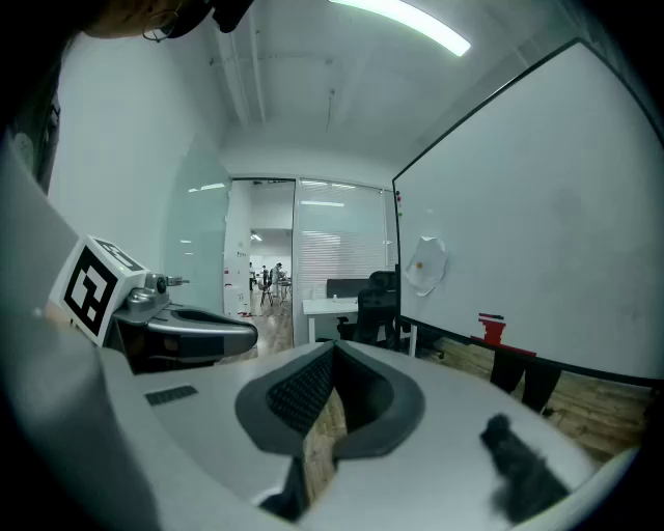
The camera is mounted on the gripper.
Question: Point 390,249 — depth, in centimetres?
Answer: approximately 226.2 cm

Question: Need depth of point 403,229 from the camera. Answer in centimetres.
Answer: approximately 88.0 cm

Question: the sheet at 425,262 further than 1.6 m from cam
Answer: no

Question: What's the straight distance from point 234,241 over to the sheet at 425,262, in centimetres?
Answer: approximately 249.1 cm

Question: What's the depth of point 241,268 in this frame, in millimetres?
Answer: approximately 2545 mm

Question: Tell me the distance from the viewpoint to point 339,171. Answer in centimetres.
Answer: approximately 211.9 cm

